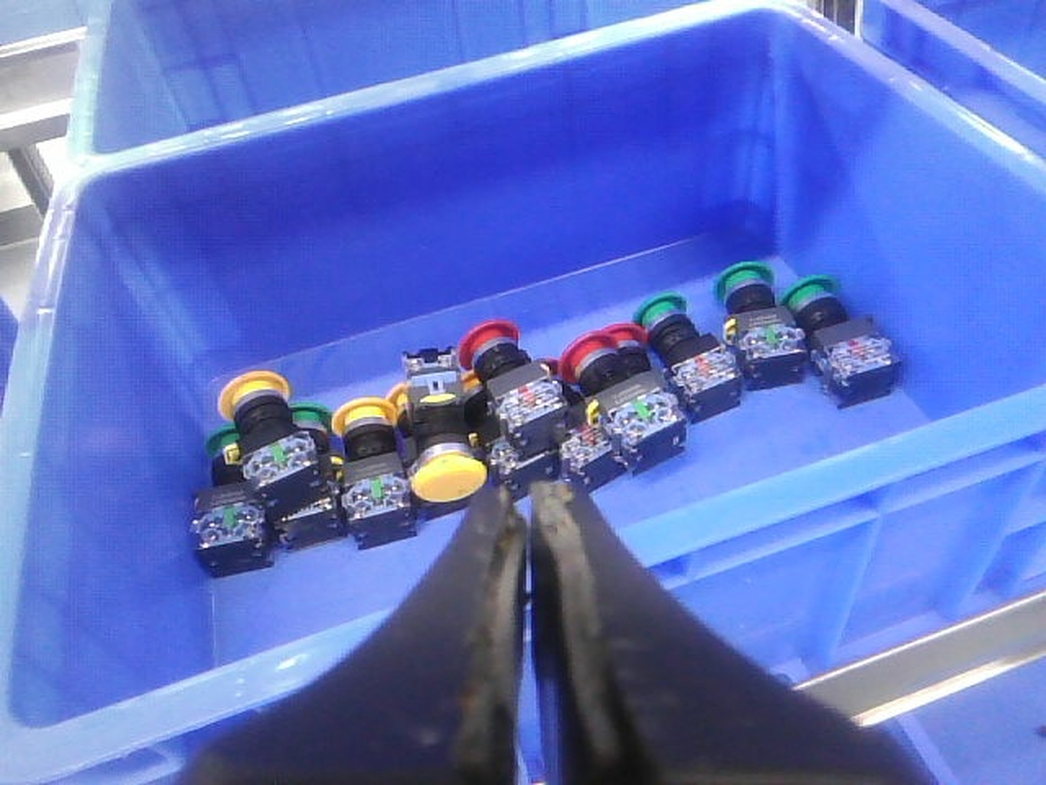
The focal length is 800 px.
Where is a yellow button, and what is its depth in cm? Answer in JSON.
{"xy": [448, 478], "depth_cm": 40.3}
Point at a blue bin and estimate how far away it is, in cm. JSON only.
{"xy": [546, 187], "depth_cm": 51.0}
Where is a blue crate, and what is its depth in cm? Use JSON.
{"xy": [978, 49], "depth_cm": 41.2}
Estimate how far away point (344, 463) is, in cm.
44.3
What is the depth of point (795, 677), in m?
0.352
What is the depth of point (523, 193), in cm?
50.9
